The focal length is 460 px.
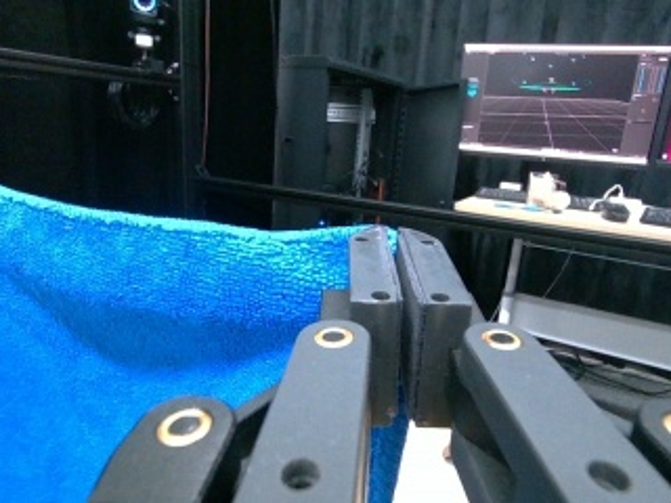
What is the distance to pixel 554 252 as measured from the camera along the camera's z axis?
1787 mm

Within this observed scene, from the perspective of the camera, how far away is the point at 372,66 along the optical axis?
214.5 centimetres

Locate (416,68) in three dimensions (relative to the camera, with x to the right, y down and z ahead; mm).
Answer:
(367, -831, 2044)

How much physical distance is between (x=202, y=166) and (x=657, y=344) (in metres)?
1.597

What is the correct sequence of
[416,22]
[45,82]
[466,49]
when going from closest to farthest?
1. [45,82]
2. [466,49]
3. [416,22]

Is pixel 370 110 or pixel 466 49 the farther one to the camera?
pixel 370 110

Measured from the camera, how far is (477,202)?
1.314m

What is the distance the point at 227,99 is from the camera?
4.896ft

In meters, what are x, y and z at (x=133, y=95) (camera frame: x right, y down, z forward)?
(-0.617, -0.478, 1.413)

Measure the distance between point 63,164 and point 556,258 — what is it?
5.750ft

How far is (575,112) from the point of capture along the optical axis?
1396 mm

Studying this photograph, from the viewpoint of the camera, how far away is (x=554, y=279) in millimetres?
1795

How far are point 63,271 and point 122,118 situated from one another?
1.402 meters

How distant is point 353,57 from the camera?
217.9 centimetres

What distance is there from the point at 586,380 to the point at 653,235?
0.992m

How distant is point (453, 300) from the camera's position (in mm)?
77

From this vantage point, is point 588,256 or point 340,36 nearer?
point 588,256

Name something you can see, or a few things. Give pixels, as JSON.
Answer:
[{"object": "blue towel", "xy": [99, 336]}]
